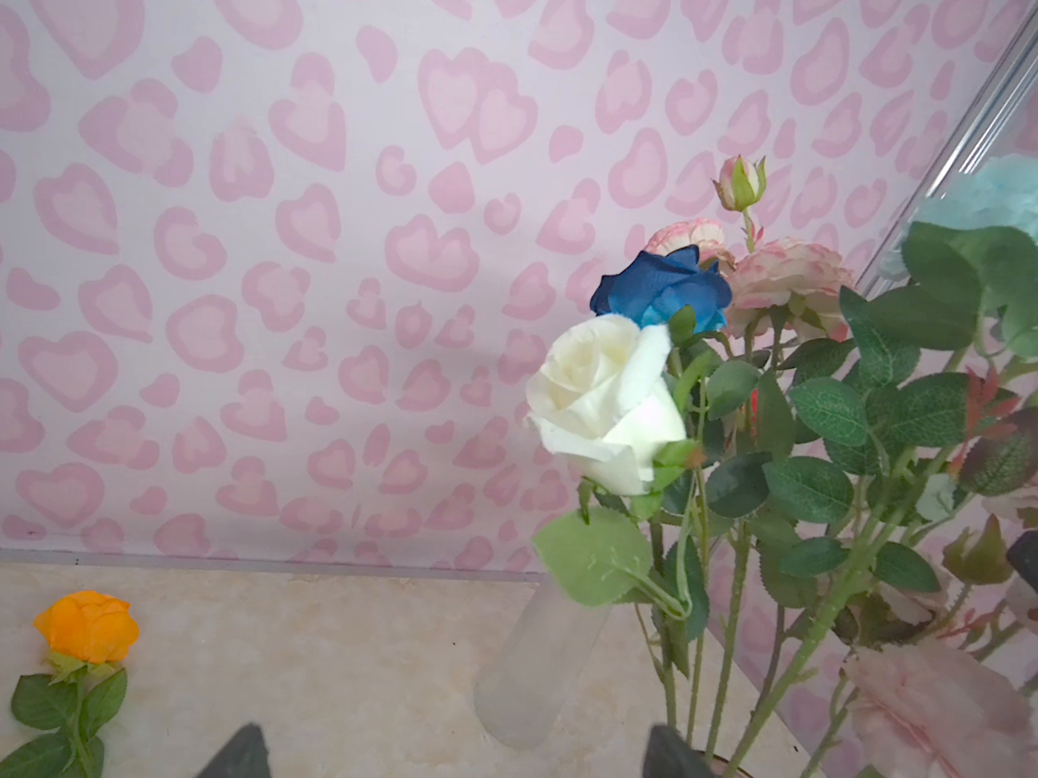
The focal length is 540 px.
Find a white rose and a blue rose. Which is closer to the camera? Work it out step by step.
White rose: pixel (602, 406), depth: about 16.6 cm
Blue rose: pixel (666, 283), depth: about 27.1 cm
Compare the depths: 16.6 < 27.1
Closer to the camera: white rose
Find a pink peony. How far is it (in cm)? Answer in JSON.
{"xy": [939, 714], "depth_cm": 23.8}
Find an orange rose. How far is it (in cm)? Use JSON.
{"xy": [89, 626], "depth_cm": 44.5}
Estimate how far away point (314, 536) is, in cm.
66.7
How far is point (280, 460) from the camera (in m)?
0.601
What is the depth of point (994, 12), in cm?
59.6
